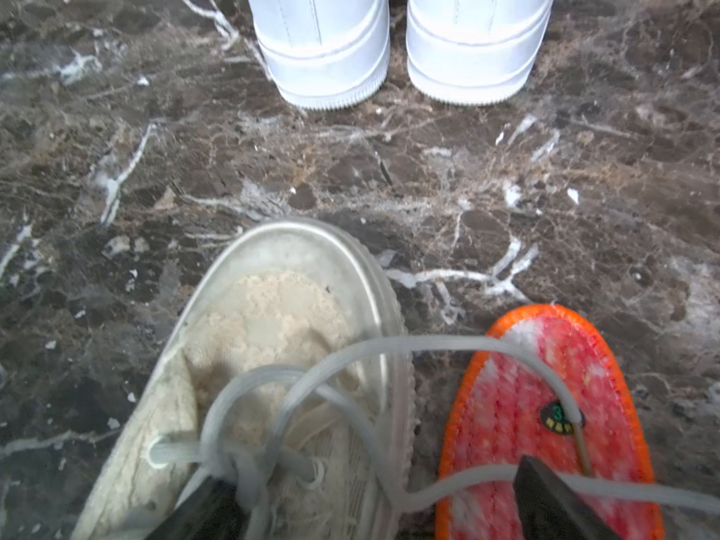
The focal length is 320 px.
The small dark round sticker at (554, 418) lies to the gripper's right.
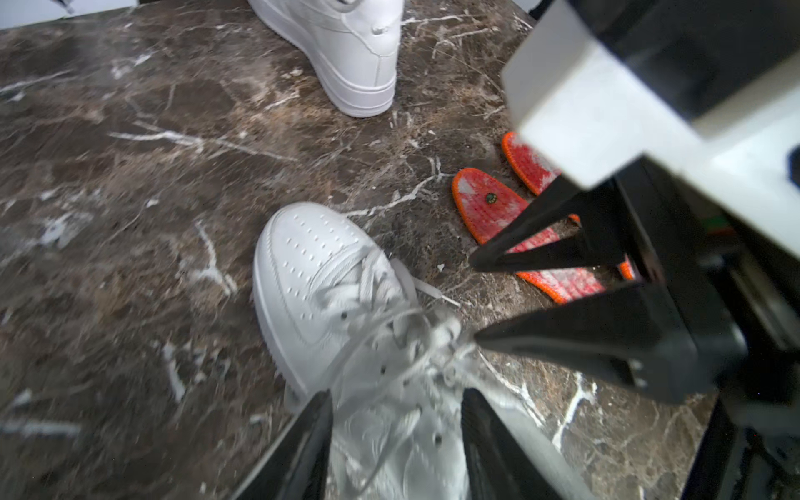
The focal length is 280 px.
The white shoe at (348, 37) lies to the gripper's left.
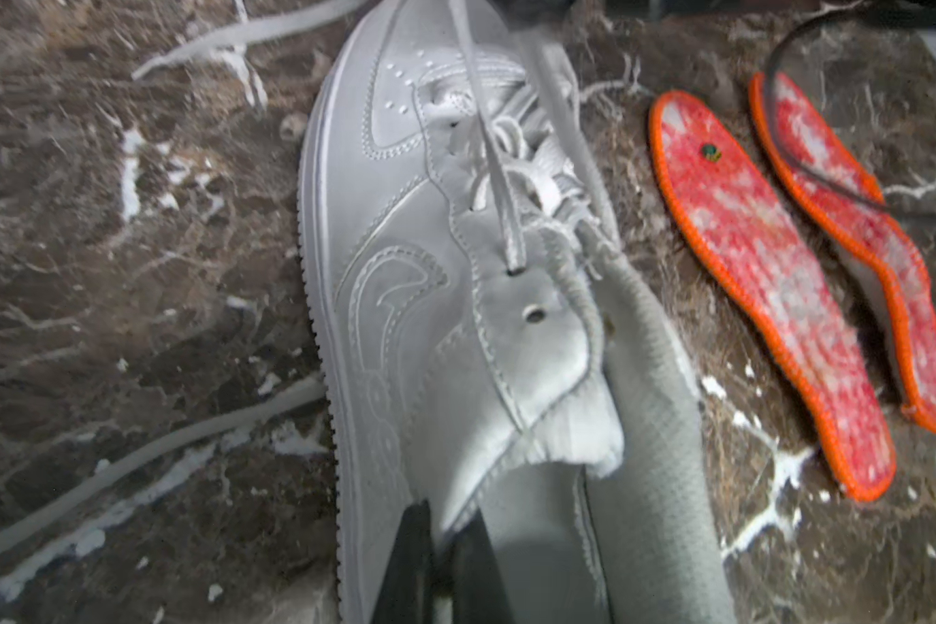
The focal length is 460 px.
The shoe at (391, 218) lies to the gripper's left.
